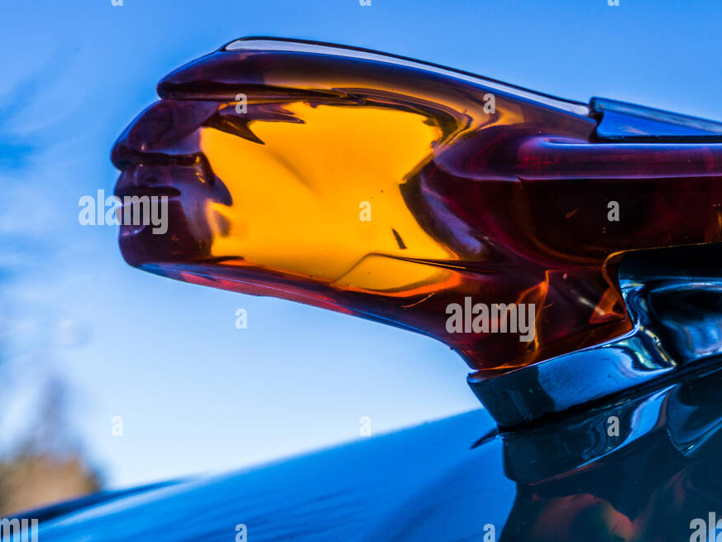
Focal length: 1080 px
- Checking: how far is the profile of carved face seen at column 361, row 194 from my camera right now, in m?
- The depth is 0.167 m.
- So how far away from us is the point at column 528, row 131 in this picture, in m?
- 0.177 m, roughly.
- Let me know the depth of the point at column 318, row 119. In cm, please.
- Roughly 16.5 cm.
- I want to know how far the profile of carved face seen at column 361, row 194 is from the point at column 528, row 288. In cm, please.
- Looks like 3.2 cm.
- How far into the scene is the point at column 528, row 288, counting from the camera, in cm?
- 17.9 cm or so.
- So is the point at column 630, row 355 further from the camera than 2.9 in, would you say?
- Yes
